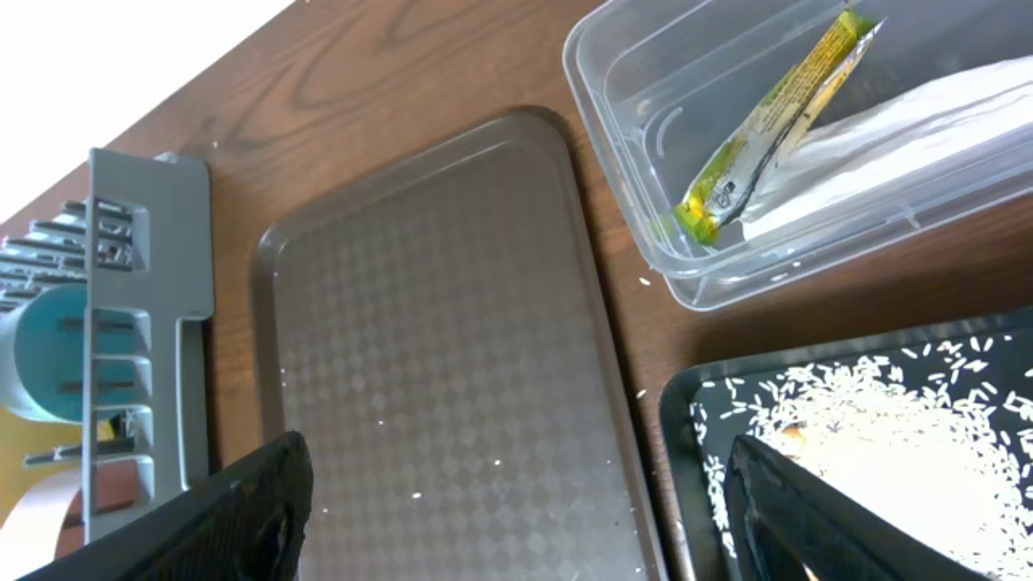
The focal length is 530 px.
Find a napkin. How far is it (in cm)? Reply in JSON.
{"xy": [927, 131], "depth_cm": 23.6}
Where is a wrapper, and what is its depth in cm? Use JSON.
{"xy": [775, 112], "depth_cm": 25.7}
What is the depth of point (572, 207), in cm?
33.2
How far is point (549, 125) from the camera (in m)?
0.345
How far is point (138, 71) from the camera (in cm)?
52.7
